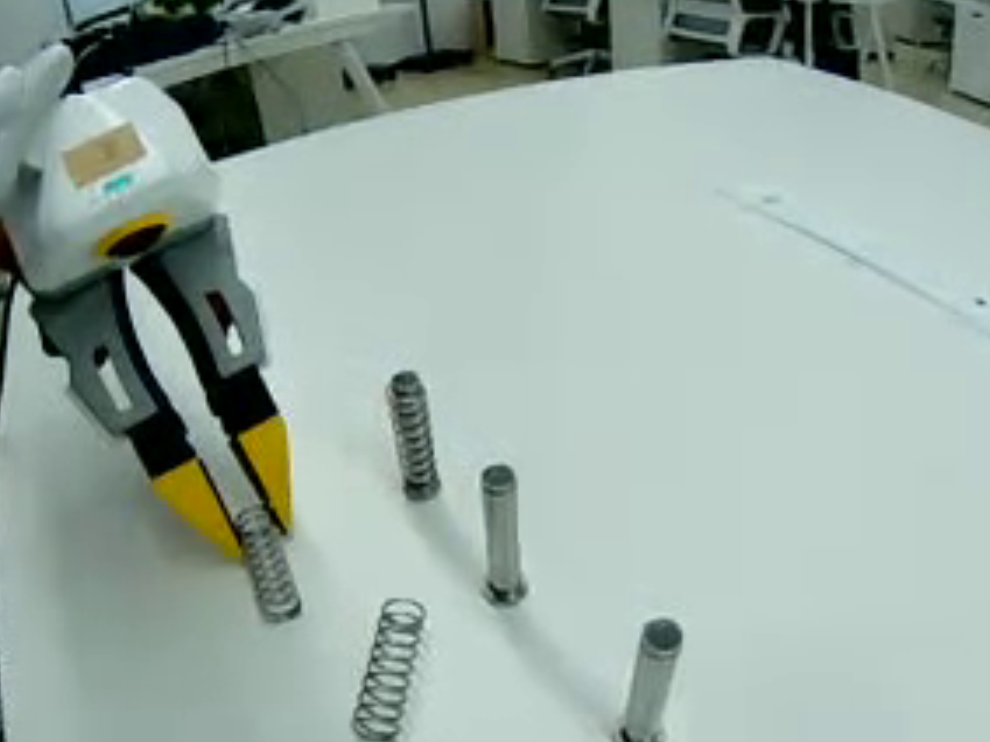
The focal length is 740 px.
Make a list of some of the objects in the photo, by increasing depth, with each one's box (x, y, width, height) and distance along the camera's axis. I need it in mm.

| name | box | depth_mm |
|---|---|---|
| metal bolt | [479, 466, 49, 140] | 270 |
| white desk | [133, 4, 283, 126] | 2637 |

